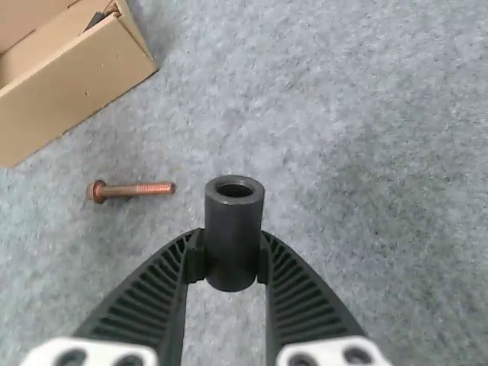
Between the black sleeve and the bolt, the one closer to the camera is the black sleeve.
The physical width of the black sleeve comes out to 2 centimetres.
The estimated length of the black sleeve is 4 centimetres.
Measured from the camera, the box is 31 centimetres away.
